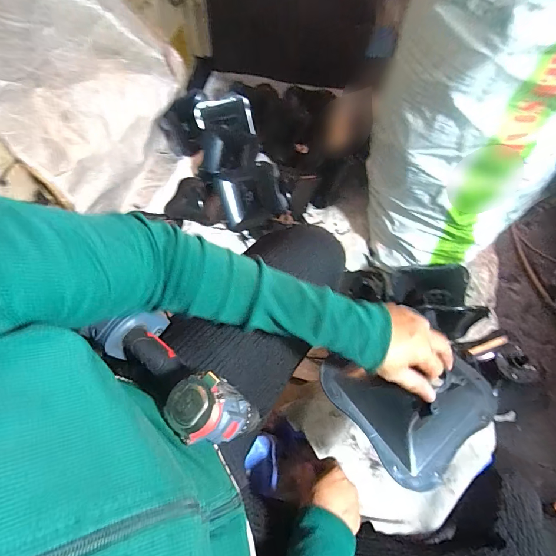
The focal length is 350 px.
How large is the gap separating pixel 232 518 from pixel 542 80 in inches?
27.17

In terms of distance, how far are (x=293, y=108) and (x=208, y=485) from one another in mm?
1167

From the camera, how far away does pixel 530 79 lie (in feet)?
1.659

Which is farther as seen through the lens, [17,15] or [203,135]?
[203,135]

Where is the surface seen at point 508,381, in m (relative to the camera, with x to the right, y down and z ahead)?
(0.554, 0.248, 0.837)

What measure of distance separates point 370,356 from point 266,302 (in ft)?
0.388

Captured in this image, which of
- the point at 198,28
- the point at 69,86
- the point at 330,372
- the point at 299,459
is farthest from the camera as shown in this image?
the point at 198,28

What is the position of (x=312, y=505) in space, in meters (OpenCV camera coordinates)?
(0.040, 0.261, 0.400)

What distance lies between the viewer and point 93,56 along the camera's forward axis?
92.5cm

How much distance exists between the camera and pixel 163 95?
3.437ft

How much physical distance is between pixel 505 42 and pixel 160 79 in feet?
3.072

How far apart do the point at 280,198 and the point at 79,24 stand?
28.32 inches

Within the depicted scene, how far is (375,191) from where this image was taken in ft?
2.977

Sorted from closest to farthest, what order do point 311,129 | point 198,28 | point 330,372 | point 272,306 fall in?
1. point 272,306
2. point 330,372
3. point 311,129
4. point 198,28

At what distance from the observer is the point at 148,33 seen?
1.070 m

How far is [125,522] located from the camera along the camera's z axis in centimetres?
17.3

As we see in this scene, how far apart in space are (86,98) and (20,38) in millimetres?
210

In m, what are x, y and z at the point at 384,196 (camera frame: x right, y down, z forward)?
(0.267, -0.205, 0.875)

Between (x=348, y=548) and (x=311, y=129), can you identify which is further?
(x=311, y=129)

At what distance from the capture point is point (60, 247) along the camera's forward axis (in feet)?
0.785

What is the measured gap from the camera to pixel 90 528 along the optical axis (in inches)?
6.53

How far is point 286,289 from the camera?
367 mm

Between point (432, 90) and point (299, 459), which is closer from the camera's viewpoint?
point (432, 90)
